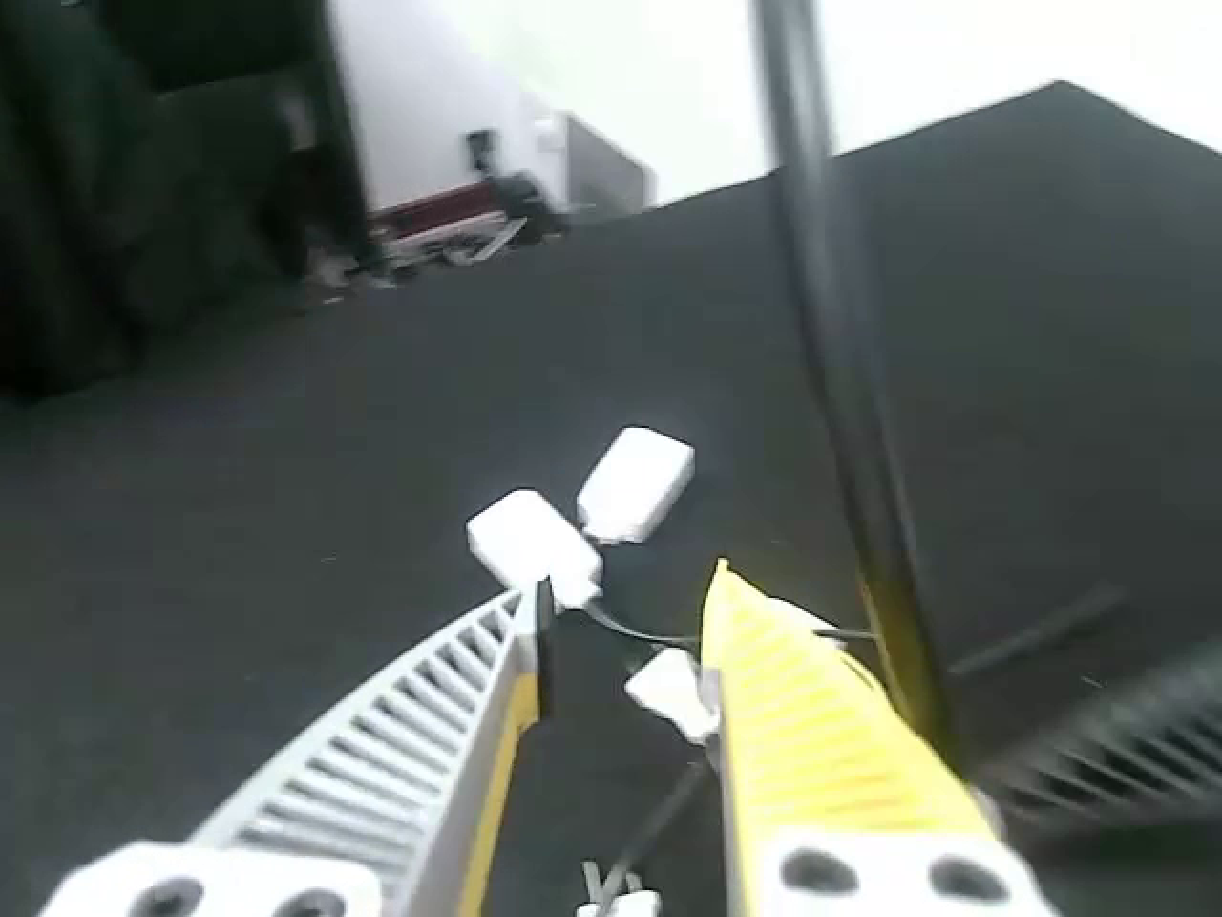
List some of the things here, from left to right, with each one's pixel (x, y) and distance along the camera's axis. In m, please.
white power plug: [522, 539], 0.362 m
white power plug: [634, 484], 0.387 m
white power plug: [667, 686], 0.320 m
black cable: [692, 778], 0.308 m

